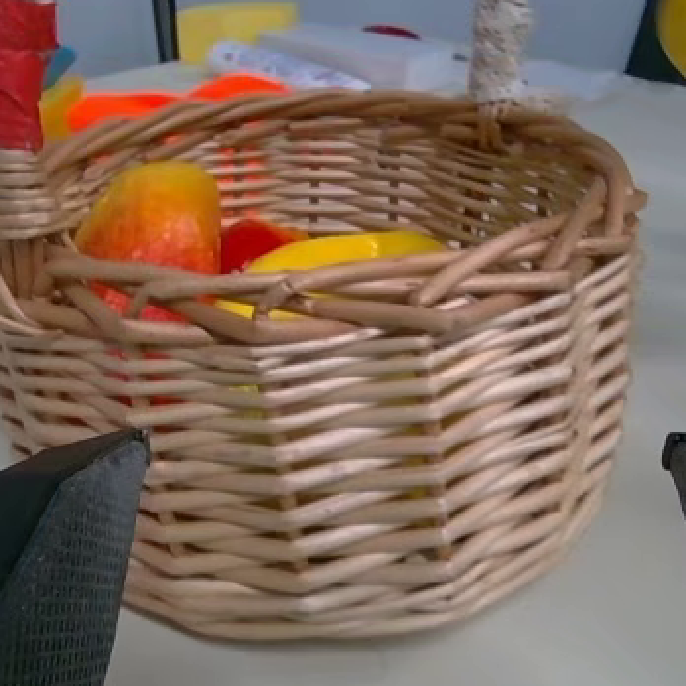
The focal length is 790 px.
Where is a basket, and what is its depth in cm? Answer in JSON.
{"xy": [385, 448], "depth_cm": 17.4}
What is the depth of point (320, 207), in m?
0.328
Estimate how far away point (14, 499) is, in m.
0.073
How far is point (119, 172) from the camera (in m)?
0.284
